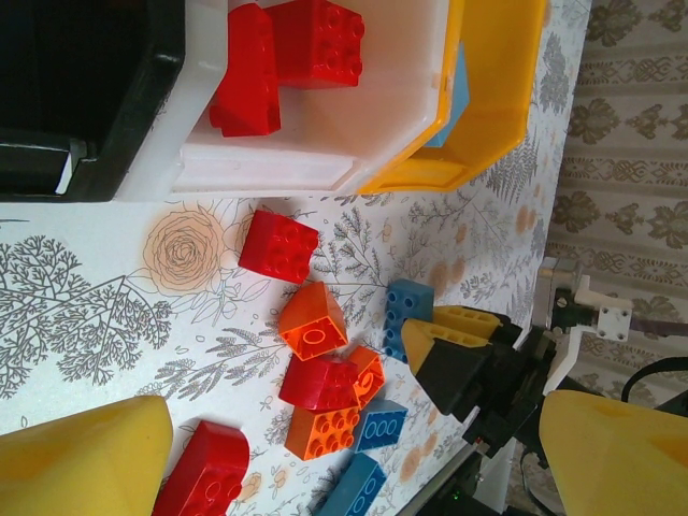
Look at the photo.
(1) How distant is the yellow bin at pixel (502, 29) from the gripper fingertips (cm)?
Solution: 27.2 centimeters
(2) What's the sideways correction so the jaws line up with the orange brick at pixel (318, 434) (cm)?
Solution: left 2.1 centimeters
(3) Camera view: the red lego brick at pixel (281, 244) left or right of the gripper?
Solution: left
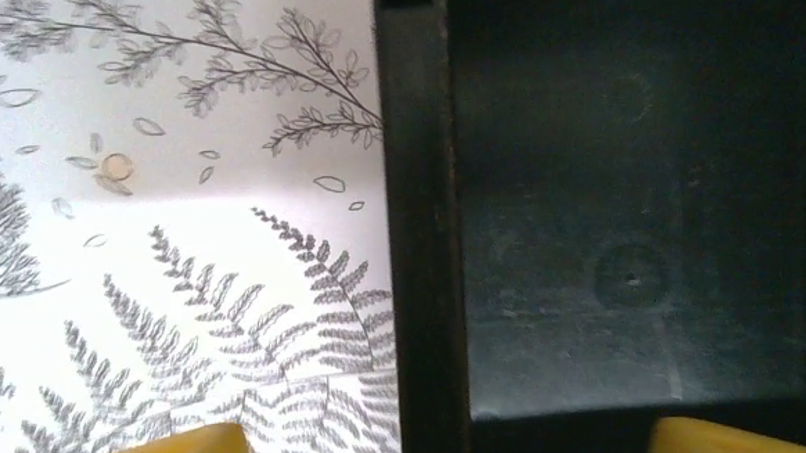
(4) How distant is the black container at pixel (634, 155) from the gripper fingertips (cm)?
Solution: 9.3 centimeters
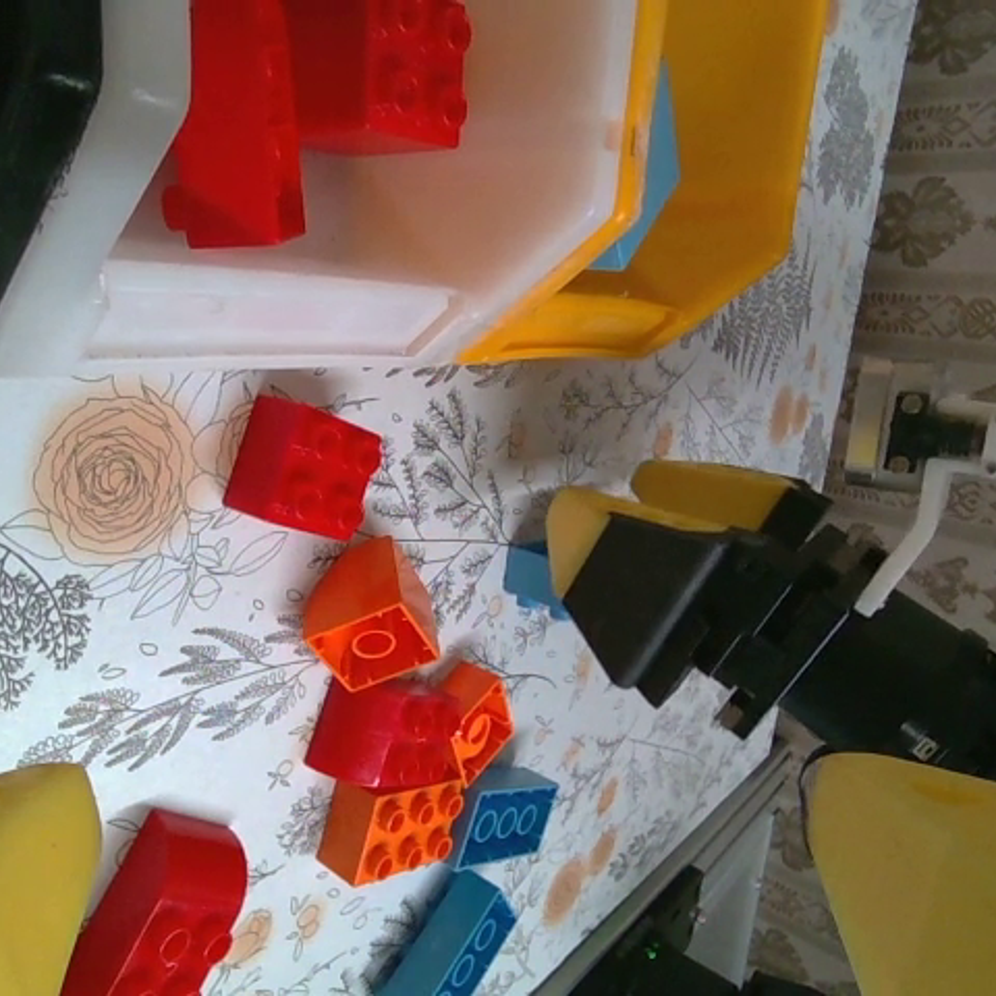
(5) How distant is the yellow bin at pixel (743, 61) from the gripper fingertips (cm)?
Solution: 26.6 centimeters
